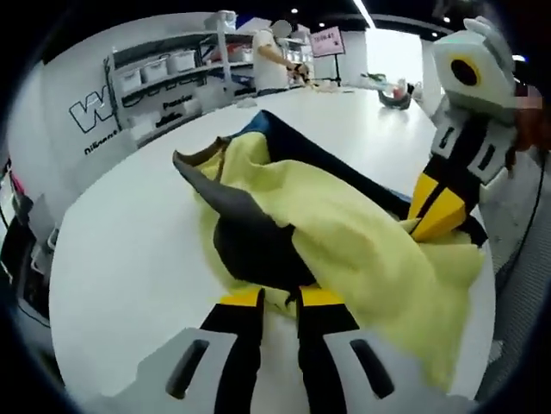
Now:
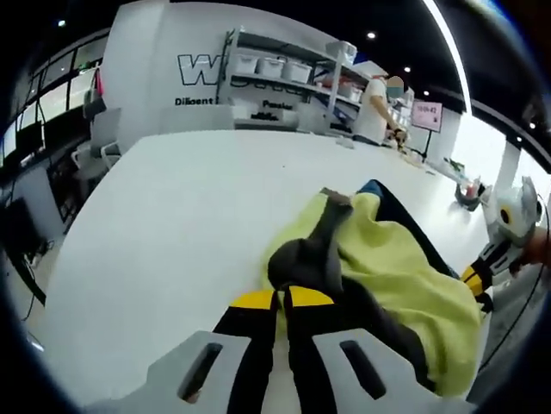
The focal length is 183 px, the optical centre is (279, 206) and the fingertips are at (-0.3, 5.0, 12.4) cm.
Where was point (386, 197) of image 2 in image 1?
[276, 131]
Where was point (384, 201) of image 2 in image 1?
[273, 136]
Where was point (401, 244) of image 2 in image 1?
[306, 184]
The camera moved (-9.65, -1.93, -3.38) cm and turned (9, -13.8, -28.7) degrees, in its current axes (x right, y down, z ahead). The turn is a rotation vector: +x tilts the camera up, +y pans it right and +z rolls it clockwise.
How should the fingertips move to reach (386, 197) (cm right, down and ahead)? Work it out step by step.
Same point in image 1: (276, 131)
Lens distortion: too large to triangulate
Estimated depth ≈ 26.7 cm
Right of the camera ≈ 17.8 cm
Down from the camera ≈ -1.5 cm
From the fingertips = (right, down, depth) - fingertips = (17.8, -1.5, 26.7) - (-0.3, 5.0, 12.4) = (18.1, -6.5, 14.3) cm
Between the fingers? no
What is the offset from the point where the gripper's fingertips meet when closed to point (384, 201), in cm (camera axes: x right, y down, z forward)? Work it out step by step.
Same point in image 1: (273, 136)
Lens distortion: too large to triangulate
Estimated depth ≈ 26.7 cm
Right of the camera ≈ 17.4 cm
Down from the camera ≈ -0.9 cm
From the fingertips = (right, down, depth) - fingertips = (17.4, -0.9, 26.7) - (-0.3, 5.0, 12.4) = (17.7, -5.9, 14.3) cm
Between the fingers? no
